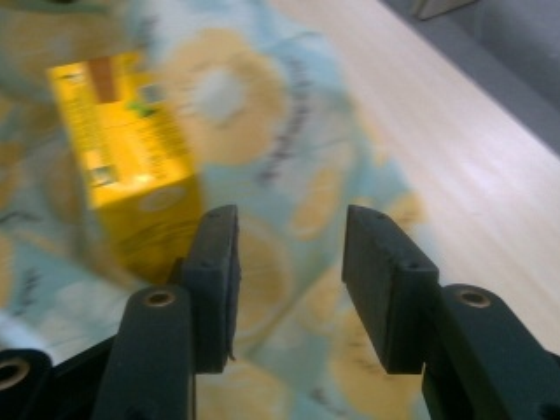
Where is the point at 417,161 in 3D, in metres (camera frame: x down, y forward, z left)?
(-0.037, 0.301, -0.105)

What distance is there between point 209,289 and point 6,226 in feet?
0.648

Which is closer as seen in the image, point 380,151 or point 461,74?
point 380,151

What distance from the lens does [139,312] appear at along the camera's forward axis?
62 millimetres

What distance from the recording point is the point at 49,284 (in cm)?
19.5

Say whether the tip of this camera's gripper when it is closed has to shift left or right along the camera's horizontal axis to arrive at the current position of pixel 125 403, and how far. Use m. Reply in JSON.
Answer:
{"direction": "left", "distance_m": 0.021}

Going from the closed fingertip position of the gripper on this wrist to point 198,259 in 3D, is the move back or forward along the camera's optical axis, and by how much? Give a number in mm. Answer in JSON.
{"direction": "back", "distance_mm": 37}

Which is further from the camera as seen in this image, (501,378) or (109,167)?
(109,167)

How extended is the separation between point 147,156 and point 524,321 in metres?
0.255

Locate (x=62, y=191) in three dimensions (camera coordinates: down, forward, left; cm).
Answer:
(-1.1, 22.2, 13.2)

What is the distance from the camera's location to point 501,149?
0.326m

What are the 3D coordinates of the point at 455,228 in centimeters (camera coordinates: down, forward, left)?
(1.3, 27.7, -12.4)

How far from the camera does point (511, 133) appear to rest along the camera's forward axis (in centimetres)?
33.9

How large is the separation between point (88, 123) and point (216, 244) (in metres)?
0.081

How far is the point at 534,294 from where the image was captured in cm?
26.5

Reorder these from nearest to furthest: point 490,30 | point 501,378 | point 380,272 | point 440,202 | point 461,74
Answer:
point 501,378, point 380,272, point 440,202, point 461,74, point 490,30

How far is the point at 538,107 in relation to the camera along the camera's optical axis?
167.9cm

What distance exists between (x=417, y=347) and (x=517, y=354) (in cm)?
2.3

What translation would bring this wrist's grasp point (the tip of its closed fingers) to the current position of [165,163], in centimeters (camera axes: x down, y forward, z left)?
(-2.2, 1.6, 4.1)

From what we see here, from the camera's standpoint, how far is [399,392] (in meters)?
0.210

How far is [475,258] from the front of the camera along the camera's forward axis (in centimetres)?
26.9

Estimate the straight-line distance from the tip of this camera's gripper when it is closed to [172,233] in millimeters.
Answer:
59

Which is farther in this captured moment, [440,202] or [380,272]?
[440,202]

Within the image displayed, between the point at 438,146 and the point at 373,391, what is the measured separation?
0.649ft

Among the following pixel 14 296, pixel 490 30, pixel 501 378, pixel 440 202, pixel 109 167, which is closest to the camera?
pixel 501 378

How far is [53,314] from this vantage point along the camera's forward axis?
0.189 metres

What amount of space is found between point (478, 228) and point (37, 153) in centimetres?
30.4
